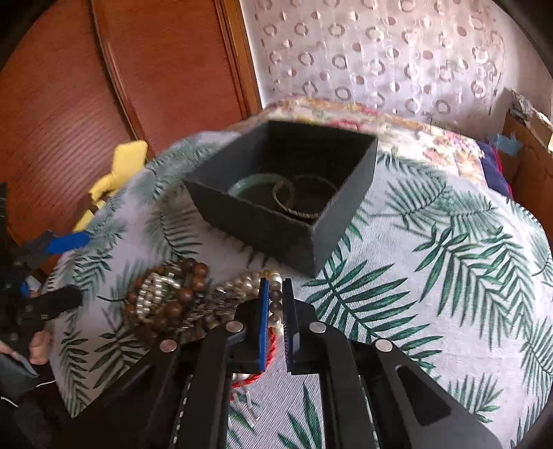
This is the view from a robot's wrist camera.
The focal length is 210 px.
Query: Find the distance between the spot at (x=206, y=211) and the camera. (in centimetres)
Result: 18.0 centimetres.
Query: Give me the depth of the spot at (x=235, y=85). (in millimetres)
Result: Estimated at 1042 millimetres.
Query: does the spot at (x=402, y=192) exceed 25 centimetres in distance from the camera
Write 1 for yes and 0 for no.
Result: 0
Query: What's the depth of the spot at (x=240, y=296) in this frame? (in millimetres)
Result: Its depth is about 131 millimetres.
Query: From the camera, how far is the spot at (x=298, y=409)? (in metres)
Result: It's about 0.091 metres away.
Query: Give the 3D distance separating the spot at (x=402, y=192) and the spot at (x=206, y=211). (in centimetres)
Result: approx 19.2 centimetres
